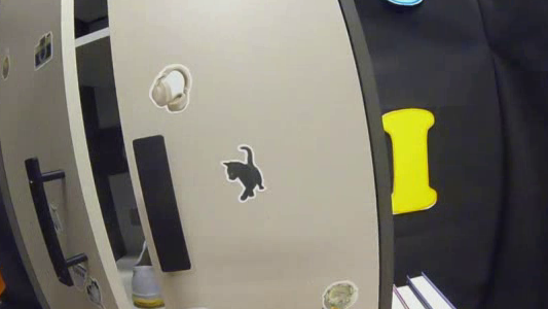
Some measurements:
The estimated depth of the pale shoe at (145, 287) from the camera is 46.6 cm.
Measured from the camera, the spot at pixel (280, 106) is 34.5 cm away.
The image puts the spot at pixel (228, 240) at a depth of 34.8 cm.
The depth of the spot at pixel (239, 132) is 34.2 cm.
